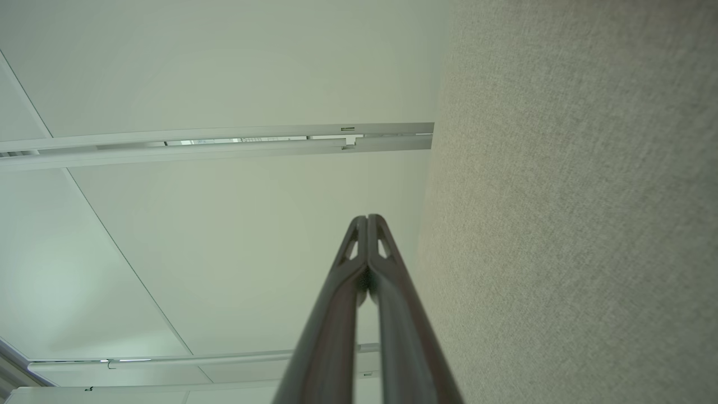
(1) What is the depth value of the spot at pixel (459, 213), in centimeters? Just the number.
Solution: 28.8
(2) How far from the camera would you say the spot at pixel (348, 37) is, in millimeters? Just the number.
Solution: 545
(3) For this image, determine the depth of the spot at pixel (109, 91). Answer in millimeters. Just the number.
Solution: 560
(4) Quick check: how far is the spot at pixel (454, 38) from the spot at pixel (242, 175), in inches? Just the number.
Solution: 21.7
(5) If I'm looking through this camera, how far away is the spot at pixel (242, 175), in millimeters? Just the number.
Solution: 669
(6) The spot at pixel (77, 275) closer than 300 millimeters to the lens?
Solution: No
